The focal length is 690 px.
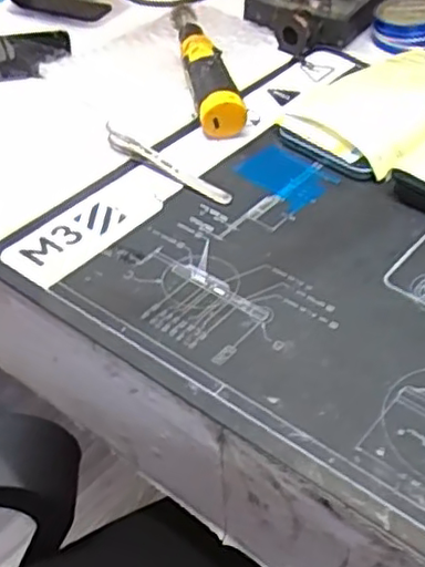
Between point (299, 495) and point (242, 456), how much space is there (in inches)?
1.27

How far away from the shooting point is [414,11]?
0.570m

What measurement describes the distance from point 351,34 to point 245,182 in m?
0.201

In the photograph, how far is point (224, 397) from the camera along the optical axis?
32.7 cm

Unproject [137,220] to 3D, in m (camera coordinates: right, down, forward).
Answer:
(-0.044, -0.037, 0.426)

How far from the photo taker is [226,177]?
0.456m

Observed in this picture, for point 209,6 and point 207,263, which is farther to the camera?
point 209,6

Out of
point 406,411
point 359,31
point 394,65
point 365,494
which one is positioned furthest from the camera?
point 359,31

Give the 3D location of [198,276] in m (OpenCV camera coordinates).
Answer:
(-0.007, -0.004, 0.387)

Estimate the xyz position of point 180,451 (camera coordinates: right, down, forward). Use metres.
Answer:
(-0.017, 0.089, 0.364)

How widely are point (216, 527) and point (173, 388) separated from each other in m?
0.112

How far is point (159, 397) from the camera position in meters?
0.341

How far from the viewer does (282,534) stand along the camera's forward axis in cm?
33.9

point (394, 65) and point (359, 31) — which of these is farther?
point (359, 31)

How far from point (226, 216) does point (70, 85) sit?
18.6 centimetres

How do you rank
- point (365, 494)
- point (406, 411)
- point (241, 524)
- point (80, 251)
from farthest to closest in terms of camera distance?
1. point (80, 251)
2. point (241, 524)
3. point (406, 411)
4. point (365, 494)

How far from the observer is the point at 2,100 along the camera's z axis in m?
0.546

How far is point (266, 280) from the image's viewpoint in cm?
38.2

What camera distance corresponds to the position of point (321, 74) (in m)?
0.537

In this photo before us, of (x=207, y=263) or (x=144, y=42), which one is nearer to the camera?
(x=207, y=263)

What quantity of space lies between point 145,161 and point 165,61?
13.0 centimetres

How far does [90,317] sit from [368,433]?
15.6 centimetres

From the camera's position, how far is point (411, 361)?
33.4cm
